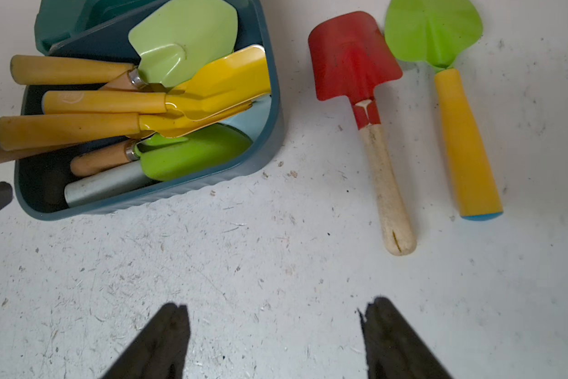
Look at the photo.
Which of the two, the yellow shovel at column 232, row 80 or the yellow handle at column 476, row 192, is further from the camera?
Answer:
The yellow shovel
